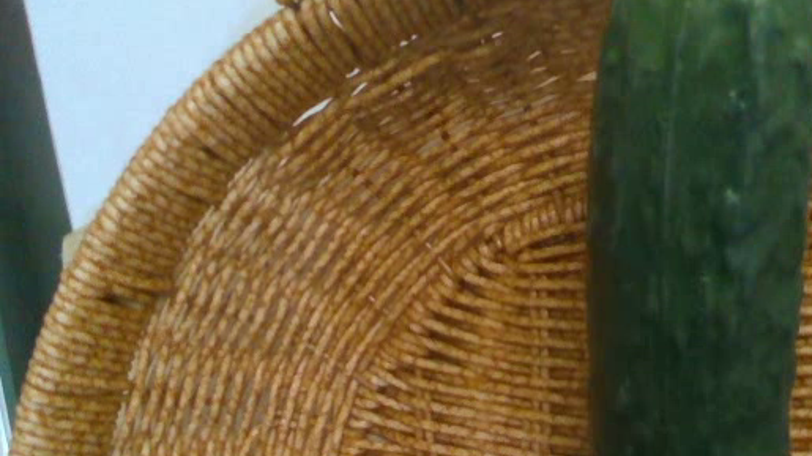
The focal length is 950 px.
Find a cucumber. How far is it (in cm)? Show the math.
Position in the image: (696, 319)
Opposite edges: (588, 306), (798, 315)
Size in the image = sqrt((798 - 588)**2 + (315 - 306)**2) = 210 px
True size ~ 3.2 cm
Depth = focal length * true size / size in the image = 950 * 3.2 / 210 = 14.5 cm
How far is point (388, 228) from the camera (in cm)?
24.8
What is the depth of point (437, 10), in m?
0.202
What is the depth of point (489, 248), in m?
0.251
